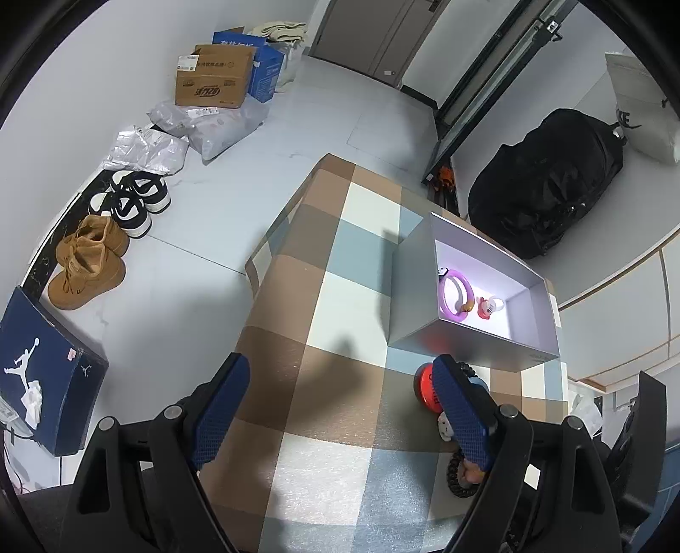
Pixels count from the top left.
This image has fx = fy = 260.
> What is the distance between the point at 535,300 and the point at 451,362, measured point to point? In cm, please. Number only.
23.5
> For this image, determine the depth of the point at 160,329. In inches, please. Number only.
20.2
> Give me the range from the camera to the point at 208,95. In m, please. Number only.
0.661
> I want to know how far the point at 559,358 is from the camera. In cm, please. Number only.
29.2
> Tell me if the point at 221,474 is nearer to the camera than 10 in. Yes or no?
Yes
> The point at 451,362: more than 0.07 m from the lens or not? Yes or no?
Yes
